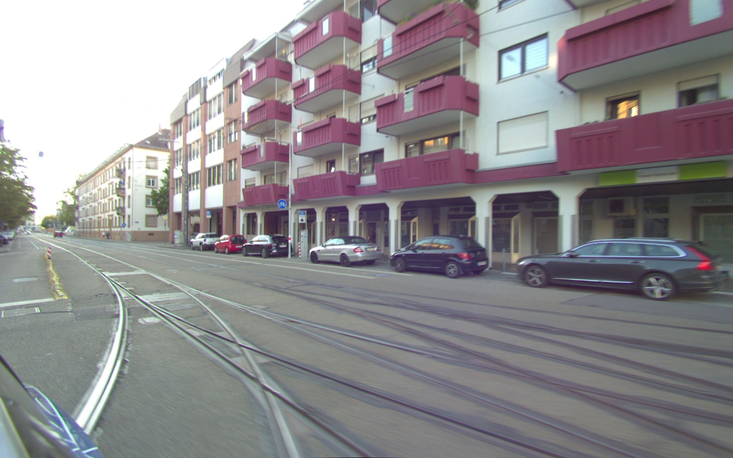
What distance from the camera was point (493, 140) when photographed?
15.0 metres

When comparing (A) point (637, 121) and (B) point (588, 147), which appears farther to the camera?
(B) point (588, 147)

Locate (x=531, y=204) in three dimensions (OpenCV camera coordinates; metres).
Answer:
(7.97, -1.05, 17.77)

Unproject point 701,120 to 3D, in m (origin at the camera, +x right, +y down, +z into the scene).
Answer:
(8.39, -2.57, 9.37)

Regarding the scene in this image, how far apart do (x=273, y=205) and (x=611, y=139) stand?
21.9 meters

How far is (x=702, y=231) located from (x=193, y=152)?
43124mm

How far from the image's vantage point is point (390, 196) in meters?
19.2

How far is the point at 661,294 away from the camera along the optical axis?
903cm

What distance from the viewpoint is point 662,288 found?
9093 millimetres

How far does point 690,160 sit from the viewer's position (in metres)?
10.4

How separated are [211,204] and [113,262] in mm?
18815

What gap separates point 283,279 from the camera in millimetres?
12746

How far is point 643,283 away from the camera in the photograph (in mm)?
9400

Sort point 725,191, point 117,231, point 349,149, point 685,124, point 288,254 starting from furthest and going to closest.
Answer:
point 117,231 > point 288,254 > point 349,149 > point 725,191 > point 685,124

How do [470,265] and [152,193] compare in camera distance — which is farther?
[152,193]

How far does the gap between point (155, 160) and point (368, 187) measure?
186ft

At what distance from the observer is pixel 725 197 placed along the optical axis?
1297cm

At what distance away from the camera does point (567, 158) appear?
11.8 meters

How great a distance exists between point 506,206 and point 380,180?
654 centimetres

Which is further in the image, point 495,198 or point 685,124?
point 495,198

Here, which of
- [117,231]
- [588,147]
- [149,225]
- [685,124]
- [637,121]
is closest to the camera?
[685,124]

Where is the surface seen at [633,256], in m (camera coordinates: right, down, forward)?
(6.87, 0.70, 9.60)

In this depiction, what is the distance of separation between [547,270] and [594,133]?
414cm
